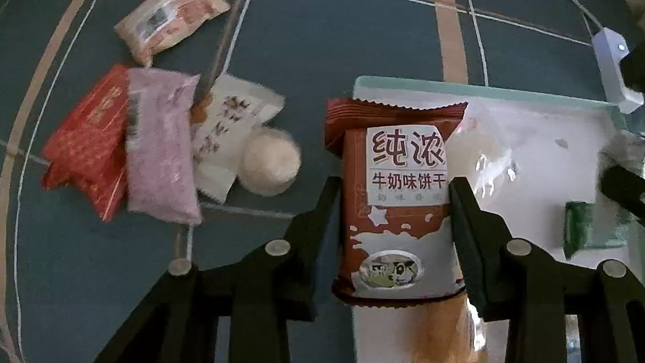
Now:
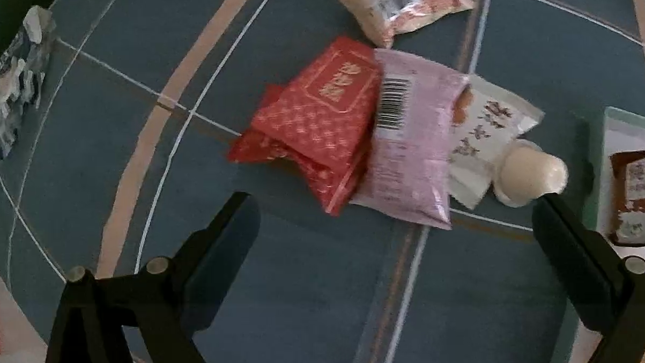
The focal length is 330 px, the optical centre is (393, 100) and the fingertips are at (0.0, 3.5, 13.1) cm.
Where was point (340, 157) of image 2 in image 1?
[97, 170]
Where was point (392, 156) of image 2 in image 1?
[136, 163]
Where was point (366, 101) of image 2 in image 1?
[121, 119]
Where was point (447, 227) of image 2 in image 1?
[198, 221]
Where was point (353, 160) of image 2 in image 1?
[117, 172]
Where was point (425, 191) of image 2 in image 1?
[165, 190]
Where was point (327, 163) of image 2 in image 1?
[91, 177]
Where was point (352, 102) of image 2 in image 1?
[109, 121]
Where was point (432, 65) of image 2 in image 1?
[167, 74]
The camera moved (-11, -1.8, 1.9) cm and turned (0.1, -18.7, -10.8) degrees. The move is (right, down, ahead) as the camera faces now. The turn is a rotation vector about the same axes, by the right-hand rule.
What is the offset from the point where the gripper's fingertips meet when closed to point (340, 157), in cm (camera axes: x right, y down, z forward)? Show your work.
Same point in image 1: (97, 170)
Lens distortion: too large to triangulate
Depth by eye ≈ 17.9 cm
Right of the camera = (x - centre x) × depth / focal length = (340 - 393) × 17.9 / 330 = -2.9 cm
Down from the camera = (y - centre y) × depth / focal length = (157 - 100) × 17.9 / 330 = 3.1 cm
From the fingertips = (right, down, depth) - fingertips = (-2.9, 3.1, 17.9) - (0.0, 3.5, 13.1) = (-2.9, -0.4, 4.8) cm
Between the fingers? no
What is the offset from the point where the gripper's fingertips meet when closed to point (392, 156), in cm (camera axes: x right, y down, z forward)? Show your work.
Same point in image 1: (136, 163)
Lens distortion: too large to triangulate
Depth by eye ≈ 18.9 cm
Right of the camera = (x - centre x) × depth / focal length = (392 - 393) × 18.9 / 330 = -0.1 cm
Down from the camera = (y - centre y) × depth / focal length = (156 - 100) × 18.9 / 330 = 3.2 cm
From the fingertips = (right, down, depth) - fingertips = (-0.1, 3.2, 18.9) - (0.0, 3.5, 13.1) = (-0.1, -0.3, 5.8) cm
Between the fingers? no
